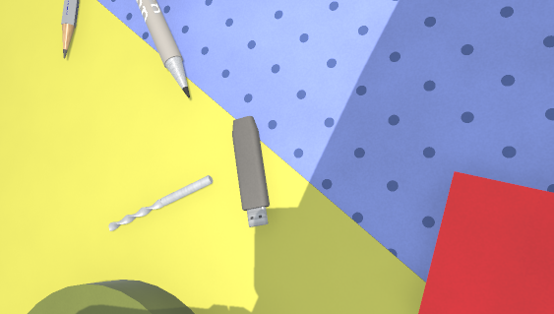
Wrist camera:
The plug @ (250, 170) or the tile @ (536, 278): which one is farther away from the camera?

plug

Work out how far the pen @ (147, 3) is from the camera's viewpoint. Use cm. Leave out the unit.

22.2

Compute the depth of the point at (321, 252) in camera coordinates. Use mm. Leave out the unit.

181

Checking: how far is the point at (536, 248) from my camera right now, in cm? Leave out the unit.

15.0

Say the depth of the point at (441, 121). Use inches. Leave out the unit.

6.8

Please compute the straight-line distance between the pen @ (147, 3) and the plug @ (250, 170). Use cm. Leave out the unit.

10.0

